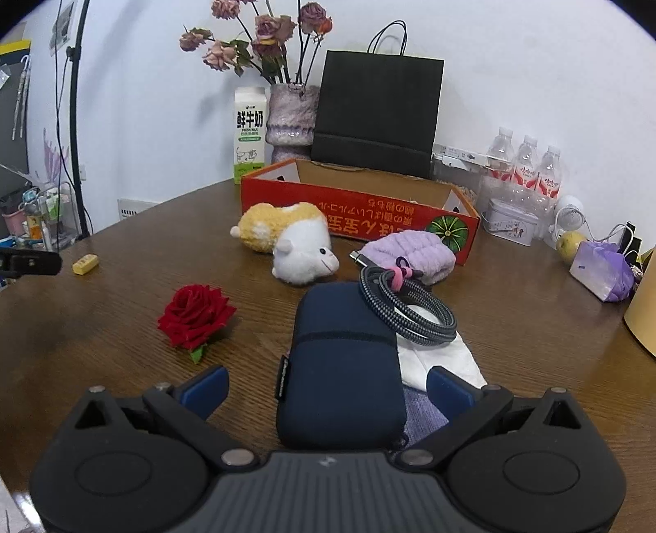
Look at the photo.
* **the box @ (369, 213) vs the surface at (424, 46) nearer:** box @ (369, 213)
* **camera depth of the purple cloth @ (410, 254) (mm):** 298
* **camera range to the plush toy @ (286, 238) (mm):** 290
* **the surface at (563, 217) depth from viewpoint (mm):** 507
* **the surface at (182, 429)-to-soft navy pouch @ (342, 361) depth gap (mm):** 108
